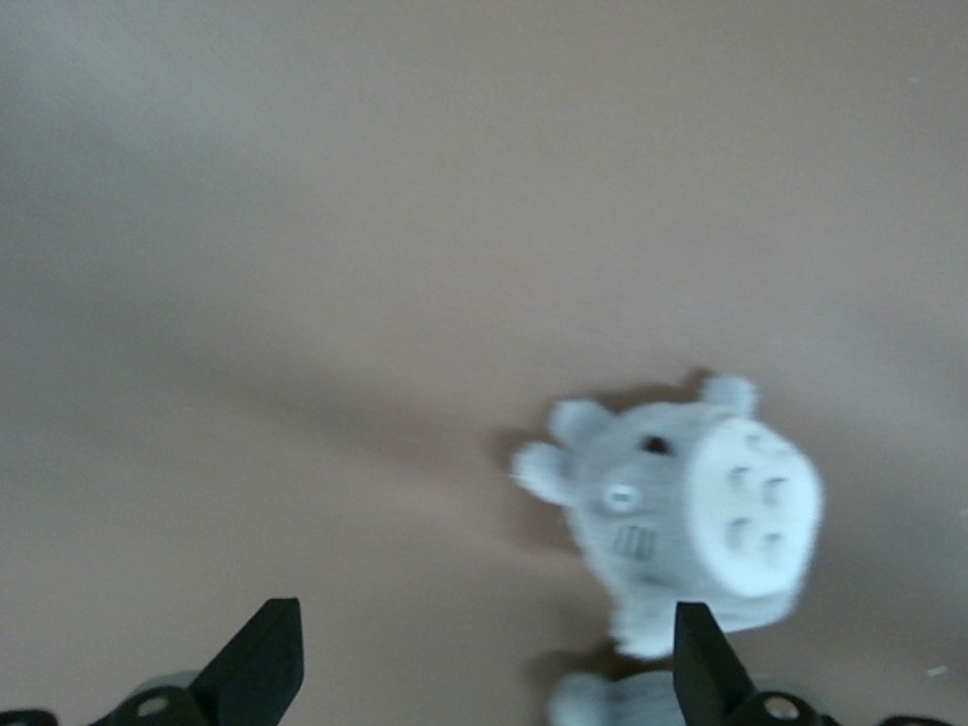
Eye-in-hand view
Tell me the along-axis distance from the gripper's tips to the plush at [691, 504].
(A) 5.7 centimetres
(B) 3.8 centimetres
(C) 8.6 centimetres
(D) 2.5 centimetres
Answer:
B
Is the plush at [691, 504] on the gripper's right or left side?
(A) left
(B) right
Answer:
B
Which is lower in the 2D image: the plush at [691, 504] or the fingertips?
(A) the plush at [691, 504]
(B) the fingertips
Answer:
B
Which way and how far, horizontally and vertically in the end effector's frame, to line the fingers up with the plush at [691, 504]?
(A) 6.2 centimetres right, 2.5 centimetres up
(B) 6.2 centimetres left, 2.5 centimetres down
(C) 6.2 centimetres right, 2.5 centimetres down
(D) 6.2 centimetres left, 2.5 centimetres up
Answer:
A
